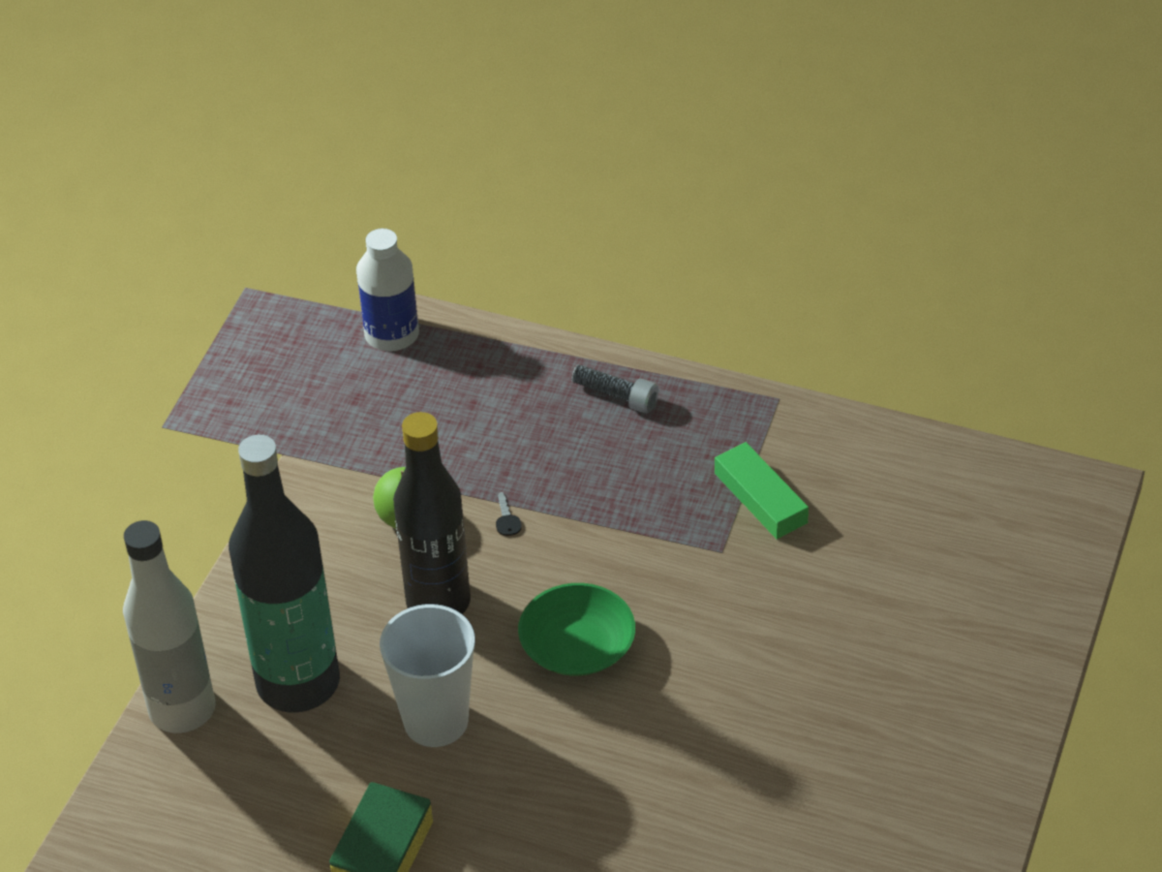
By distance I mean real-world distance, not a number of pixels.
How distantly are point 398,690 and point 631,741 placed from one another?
213 millimetres

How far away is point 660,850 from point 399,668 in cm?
27.7

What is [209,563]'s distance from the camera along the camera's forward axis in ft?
11.821

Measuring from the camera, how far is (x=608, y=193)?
4130 mm

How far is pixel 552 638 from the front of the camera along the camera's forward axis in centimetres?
227.7

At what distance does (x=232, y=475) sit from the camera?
146.45 inches

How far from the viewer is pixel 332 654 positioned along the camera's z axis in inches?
87.32

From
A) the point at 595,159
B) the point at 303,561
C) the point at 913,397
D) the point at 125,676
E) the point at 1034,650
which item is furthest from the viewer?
the point at 595,159

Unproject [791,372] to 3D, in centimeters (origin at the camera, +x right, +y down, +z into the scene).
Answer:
(32.0, -9.6, 383.5)

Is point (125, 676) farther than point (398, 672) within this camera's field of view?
Yes

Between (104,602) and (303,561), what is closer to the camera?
(303,561)

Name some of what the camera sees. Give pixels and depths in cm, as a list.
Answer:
- bowl (576,629): 228.4 cm

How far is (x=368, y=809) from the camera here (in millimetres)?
2120

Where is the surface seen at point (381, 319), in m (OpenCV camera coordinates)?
(-0.199, -0.116, 2.511)

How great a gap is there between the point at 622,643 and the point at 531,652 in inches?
3.25

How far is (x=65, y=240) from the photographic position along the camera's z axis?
160.90 inches

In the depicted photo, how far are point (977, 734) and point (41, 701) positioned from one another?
1651mm

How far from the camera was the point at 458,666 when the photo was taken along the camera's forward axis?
2.122m
